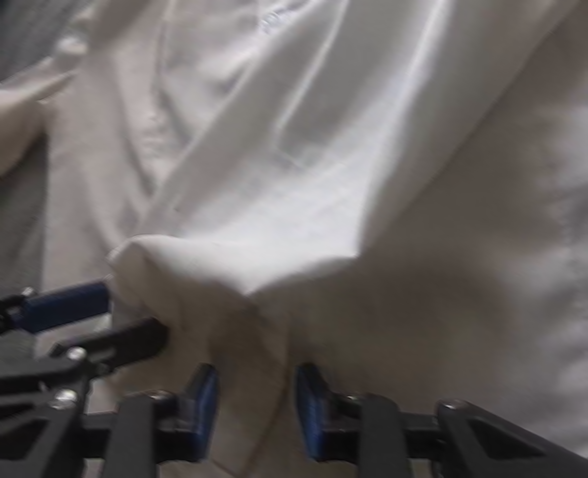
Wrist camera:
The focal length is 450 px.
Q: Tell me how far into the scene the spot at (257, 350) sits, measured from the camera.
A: 16.3 cm
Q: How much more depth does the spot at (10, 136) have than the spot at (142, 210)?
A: 12.0 cm
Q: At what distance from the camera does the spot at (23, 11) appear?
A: 50.9 cm
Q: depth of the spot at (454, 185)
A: 14.9 cm
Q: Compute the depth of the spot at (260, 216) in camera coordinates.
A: 16.3 cm
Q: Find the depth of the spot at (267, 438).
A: 16.2 cm
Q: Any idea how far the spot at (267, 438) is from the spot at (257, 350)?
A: 3.6 cm
